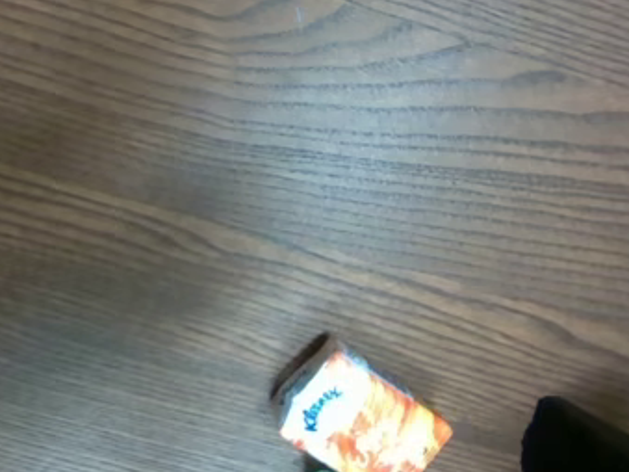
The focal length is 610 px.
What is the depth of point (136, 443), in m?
0.32
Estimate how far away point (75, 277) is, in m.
0.30
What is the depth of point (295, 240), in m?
0.31
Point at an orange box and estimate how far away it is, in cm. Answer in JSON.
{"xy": [355, 420], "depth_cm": 29.4}
